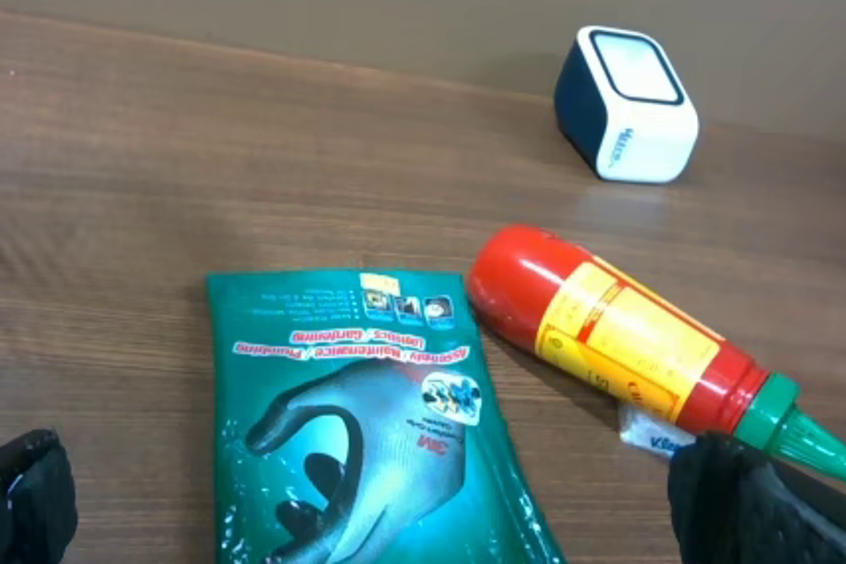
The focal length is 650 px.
1. Switching this landscape shot to portrait by rotating it 90 degrees to the left, is the white barcode scanner above or below the glove packet located at (373, 499)?
Options: below | above
above
2. Viewed upside down, would the glove packet located at (373, 499) look lower in the photo than the white barcode scanner?
Options: yes | no
no
3. Taking x to grow rightward, would the offset dx = x_object - x_centre for the white barcode scanner be negative or positive?
Options: positive | negative
positive
4. If the glove packet located at (373, 499) and the white barcode scanner were lined up directly in front of the lens without changing how far each is from it, which would be at least partly hidden, the white barcode scanner or the glove packet located at (373, 499)?
Options: the glove packet | the white barcode scanner
the white barcode scanner
5. If the robot must leave behind whichever item appears nearer the bottom of the photo, which of the glove packet located at (373, 499) or the white barcode scanner does it take?
Options: the glove packet | the white barcode scanner
the white barcode scanner
